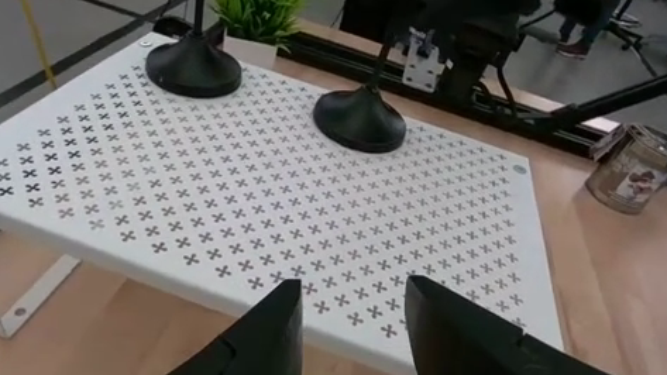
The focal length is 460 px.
camera distance difference the spot at 83,64 vs the spot at 23,117 (m): 1.94
depth at the spot at 505,334 (m): 0.07
closest between the spot at 105,54 and the spot at 353,68: spot at 353,68
direct distance the spot at 353,68–the spot at 547,59 (m): 3.53
depth at the spot at 134,6 (m): 2.79
the spot at 547,59 depth value (m): 3.72
range the spot at 134,6 to the spot at 23,117 (m): 2.95
